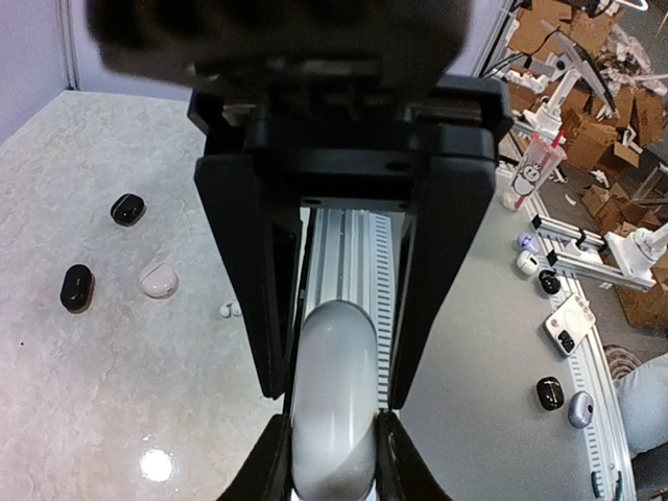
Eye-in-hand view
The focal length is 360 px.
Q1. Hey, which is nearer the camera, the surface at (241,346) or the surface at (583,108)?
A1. The surface at (241,346).

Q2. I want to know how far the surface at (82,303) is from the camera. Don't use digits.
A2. Thirty-seven centimetres.

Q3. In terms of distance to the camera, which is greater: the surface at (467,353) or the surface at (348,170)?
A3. The surface at (467,353).

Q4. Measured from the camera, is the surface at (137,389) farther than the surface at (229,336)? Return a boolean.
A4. False

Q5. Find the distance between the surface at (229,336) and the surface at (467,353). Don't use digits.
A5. Thirty-three centimetres.

